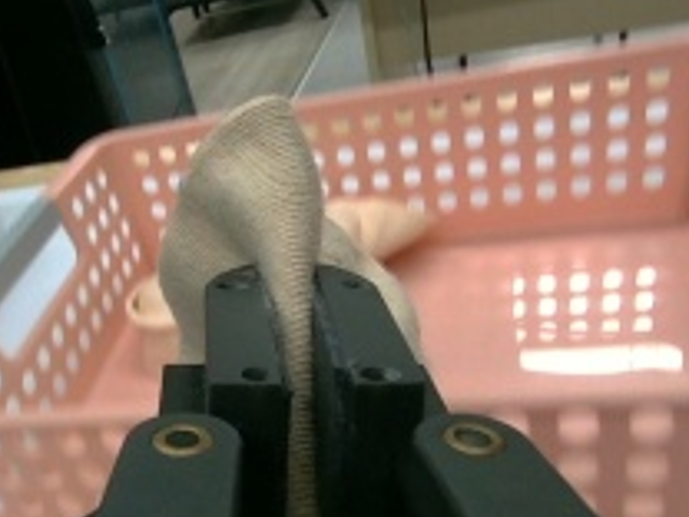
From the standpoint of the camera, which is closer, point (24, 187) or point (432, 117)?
point (432, 117)

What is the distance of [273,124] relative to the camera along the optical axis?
0.11 metres

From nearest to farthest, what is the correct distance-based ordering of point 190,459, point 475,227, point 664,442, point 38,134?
point 190,459 < point 664,442 < point 475,227 < point 38,134

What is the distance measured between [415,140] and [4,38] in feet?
4.24

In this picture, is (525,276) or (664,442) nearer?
(664,442)

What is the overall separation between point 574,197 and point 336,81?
2239mm

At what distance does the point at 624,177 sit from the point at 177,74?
1.96 meters

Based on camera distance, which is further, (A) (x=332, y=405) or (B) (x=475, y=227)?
(B) (x=475, y=227)

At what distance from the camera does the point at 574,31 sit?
1.50 meters

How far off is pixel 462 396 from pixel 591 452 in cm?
3.5

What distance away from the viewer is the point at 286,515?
8.7cm

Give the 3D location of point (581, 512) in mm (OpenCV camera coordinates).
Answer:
(20, 22, 64)

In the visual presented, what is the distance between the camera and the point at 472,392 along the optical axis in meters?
0.17

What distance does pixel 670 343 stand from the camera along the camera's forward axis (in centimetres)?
28.9

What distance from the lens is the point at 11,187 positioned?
1.944 ft

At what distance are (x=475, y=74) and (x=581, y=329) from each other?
121 millimetres

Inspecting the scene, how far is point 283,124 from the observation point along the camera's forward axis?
0.352ft

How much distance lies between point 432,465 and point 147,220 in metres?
0.34

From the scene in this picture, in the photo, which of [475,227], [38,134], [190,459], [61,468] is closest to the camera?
[190,459]

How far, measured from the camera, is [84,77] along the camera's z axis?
4.901 ft

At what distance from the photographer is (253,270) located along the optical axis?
10.6 cm

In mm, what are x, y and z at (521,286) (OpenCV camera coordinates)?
(77, 13, 336)

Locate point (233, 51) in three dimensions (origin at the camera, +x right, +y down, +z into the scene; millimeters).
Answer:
(-489, -900, 3130)
